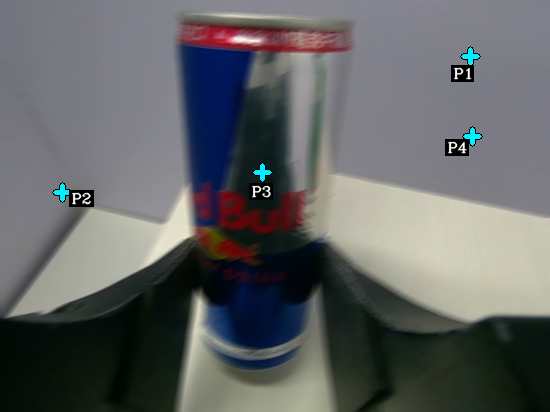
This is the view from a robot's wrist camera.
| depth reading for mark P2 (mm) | 592 |
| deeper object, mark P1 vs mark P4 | mark P4 |
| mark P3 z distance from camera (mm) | 101 |
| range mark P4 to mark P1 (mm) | 92 |
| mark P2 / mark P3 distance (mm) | 616 |
